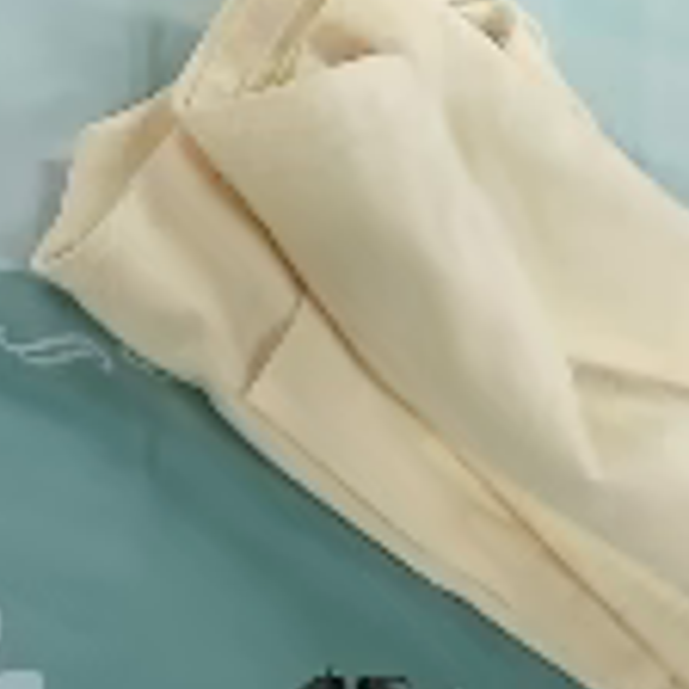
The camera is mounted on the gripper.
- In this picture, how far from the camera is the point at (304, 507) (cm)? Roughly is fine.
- 41 centimetres
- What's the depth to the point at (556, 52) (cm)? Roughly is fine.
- 51 centimetres
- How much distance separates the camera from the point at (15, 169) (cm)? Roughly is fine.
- 39 centimetres
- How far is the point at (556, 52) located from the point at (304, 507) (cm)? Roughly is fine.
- 19 centimetres
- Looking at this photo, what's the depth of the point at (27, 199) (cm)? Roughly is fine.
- 39 centimetres
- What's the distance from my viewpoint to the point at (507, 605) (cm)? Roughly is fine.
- 44 centimetres
